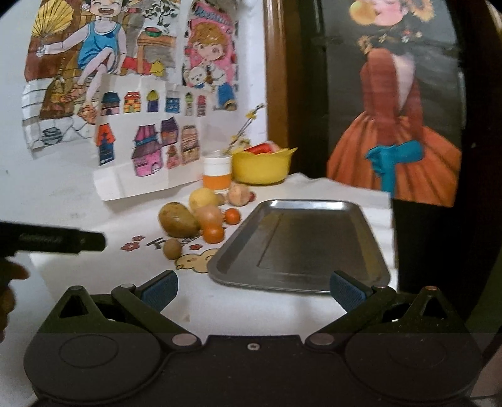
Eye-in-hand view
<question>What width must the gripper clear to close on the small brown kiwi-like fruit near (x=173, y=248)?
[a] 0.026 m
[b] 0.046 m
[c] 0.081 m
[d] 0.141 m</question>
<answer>a</answer>
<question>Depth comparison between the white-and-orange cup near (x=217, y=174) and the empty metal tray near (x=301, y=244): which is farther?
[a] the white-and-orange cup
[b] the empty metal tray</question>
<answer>a</answer>
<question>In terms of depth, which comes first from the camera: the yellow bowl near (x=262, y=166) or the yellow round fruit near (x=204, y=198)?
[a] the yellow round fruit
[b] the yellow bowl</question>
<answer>a</answer>
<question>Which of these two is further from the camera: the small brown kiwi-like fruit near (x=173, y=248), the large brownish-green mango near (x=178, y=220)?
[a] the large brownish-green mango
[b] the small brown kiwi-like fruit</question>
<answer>a</answer>
